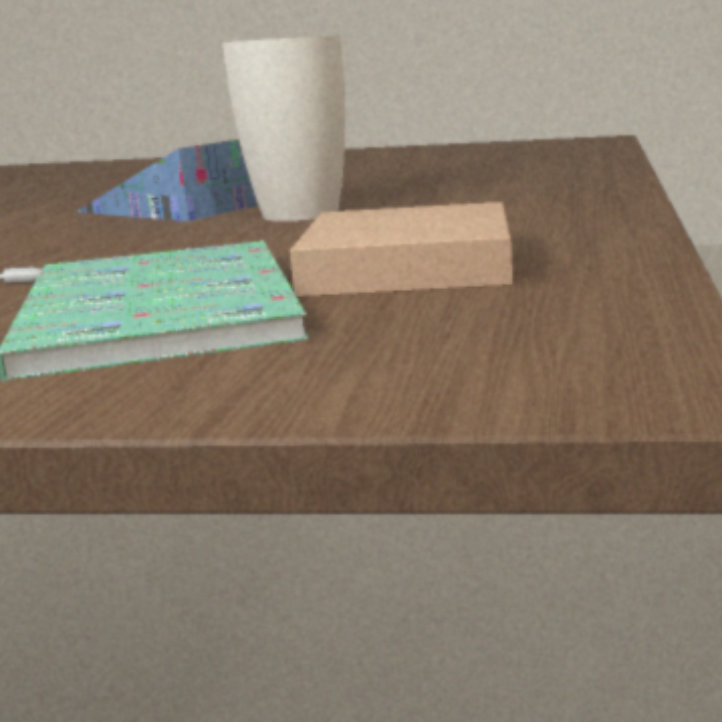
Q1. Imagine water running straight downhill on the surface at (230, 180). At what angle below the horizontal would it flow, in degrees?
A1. about 90°

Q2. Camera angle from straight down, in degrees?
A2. about 72°

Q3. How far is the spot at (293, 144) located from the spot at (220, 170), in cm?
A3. about 10.8 cm

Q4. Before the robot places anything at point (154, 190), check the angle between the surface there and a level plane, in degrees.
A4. about 90°

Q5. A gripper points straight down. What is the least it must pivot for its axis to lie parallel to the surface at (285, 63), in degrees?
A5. about 1°

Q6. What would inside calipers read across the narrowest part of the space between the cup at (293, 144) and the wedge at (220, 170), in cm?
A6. about 3.2 cm

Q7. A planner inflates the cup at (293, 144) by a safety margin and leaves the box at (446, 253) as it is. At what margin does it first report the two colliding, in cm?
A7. about 13.5 cm

